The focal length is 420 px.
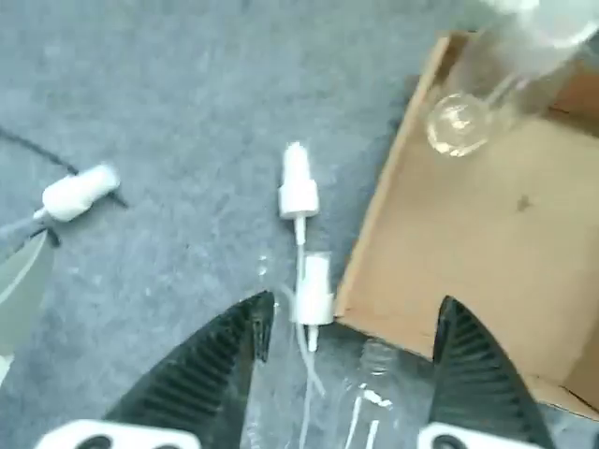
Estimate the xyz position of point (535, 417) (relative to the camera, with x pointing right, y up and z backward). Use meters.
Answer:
(0.042, -0.036, -0.079)

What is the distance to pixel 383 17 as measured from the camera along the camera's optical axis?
0.249 metres

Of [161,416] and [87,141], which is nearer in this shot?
[161,416]

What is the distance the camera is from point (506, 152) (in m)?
0.241

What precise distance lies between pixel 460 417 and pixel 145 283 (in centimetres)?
23.2

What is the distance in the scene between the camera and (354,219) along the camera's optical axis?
254mm

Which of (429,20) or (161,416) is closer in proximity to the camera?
(161,416)

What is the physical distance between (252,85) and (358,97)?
0.066 metres

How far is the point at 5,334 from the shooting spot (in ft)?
0.613

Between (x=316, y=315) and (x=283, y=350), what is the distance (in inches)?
1.53

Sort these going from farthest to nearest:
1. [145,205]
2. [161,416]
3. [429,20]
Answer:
[145,205] > [429,20] > [161,416]

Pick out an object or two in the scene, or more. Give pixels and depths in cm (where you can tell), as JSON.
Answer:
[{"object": "clear bottle", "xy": [496, 70]}, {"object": "brown cardboard box", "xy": [487, 243], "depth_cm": 24.4}]

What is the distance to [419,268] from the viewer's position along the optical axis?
0.248 meters

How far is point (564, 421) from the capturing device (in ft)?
0.787

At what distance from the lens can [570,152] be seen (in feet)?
0.777

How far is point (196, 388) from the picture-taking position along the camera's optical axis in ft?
0.290

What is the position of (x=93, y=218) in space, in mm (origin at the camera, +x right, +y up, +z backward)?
(-140, 4, -274)

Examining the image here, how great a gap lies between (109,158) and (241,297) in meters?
0.123
